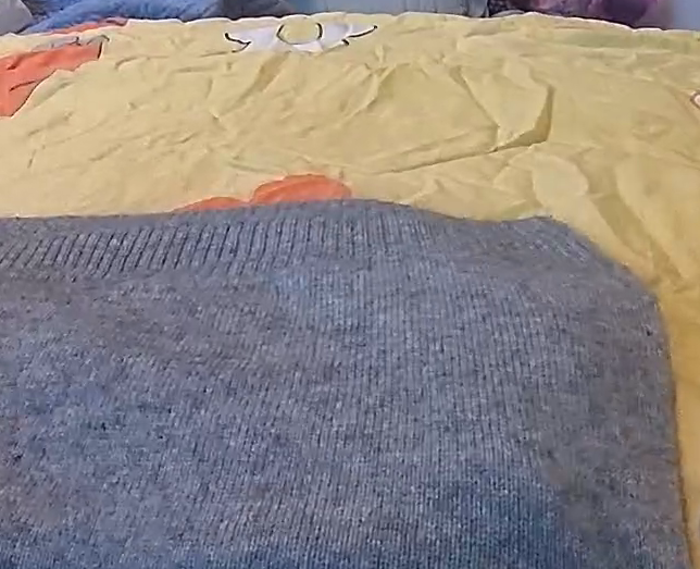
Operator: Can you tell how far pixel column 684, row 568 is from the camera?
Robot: About 13.9 cm.
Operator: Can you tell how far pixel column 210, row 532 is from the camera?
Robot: About 15.3 cm.
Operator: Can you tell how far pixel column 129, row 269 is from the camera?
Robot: About 24.6 cm.
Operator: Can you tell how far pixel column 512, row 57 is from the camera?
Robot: About 47.8 cm.
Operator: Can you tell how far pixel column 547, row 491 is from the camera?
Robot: About 15.1 cm.
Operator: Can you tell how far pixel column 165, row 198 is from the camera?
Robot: About 32.4 cm.
